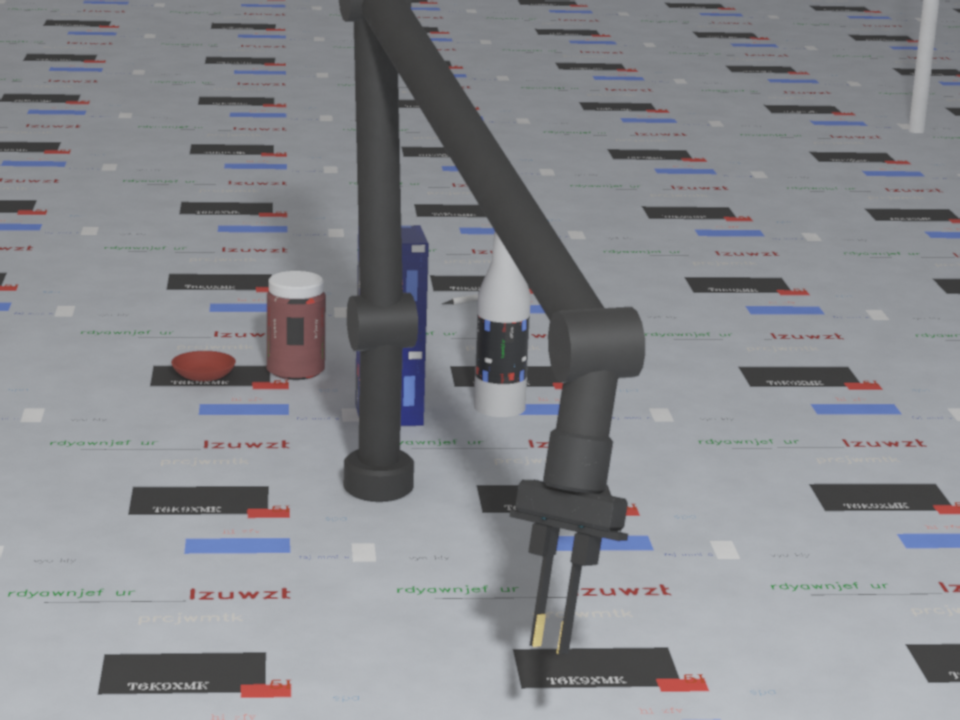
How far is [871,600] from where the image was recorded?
1.900 meters

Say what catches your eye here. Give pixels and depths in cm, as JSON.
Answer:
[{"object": "bottle", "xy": [502, 338], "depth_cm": 226.9}, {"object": "jar", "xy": [295, 325], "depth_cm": 235.8}]

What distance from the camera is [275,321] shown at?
2364 millimetres

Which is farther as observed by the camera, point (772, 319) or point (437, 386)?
point (772, 319)

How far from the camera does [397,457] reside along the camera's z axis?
81.78 inches

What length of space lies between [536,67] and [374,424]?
216.9 cm

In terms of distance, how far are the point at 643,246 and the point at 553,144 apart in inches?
23.75

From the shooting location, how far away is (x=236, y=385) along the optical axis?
2365mm

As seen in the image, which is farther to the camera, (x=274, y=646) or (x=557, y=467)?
(x=274, y=646)

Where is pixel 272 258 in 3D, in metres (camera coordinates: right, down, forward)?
(-0.293, -0.143, 2.833)

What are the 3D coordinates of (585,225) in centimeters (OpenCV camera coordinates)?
(16.0, -20.4, 304.4)

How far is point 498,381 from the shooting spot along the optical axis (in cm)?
228.7

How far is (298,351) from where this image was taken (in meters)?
2.369

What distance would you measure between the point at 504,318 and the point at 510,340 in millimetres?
28

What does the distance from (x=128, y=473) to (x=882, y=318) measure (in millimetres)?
1085

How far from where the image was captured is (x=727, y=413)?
2.338 metres

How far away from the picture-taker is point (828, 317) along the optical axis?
8.788ft

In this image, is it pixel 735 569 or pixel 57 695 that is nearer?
pixel 57 695
